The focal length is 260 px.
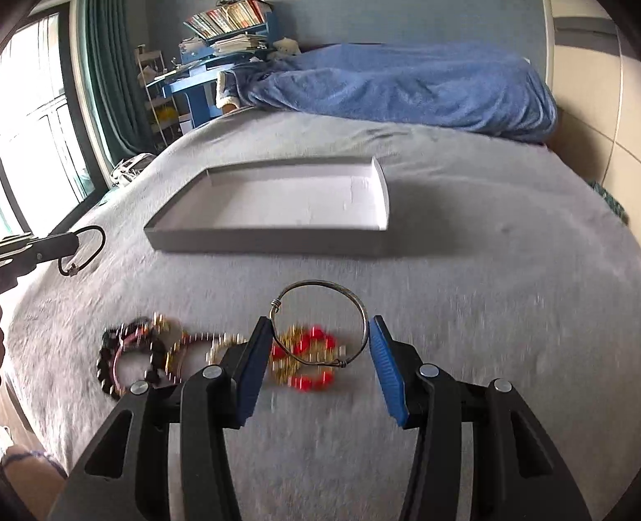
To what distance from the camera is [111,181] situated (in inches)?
57.35

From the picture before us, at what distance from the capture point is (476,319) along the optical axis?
0.616ft

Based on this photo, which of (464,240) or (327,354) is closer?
(327,354)

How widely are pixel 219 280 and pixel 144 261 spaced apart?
0.14 metres

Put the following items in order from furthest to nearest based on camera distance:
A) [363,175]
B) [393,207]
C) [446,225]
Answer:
[363,175], [393,207], [446,225]

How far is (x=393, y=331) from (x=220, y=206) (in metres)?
0.30

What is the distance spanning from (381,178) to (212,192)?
278 mm

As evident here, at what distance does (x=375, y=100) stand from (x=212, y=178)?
0.69 m

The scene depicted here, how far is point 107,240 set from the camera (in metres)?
0.33

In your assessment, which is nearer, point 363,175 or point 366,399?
point 366,399

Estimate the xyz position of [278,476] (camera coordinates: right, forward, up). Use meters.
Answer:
(-0.026, 0.114, -0.133)

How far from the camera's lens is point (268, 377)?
0.555ft

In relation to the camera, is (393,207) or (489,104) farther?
(489,104)

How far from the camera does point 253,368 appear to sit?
8.8cm

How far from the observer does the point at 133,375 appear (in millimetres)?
164

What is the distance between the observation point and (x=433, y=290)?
0.716ft

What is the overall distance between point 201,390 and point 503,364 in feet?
0.68

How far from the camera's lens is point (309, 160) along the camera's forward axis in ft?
1.19

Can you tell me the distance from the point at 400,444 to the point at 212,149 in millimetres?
729

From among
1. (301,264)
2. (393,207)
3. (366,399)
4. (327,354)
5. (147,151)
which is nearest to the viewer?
(366,399)

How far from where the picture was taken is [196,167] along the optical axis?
517 mm

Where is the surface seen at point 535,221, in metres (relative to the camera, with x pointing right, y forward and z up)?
(0.334, 0.288, 0.061)

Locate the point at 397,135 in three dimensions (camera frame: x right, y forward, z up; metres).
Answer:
(0.201, 0.583, 0.323)
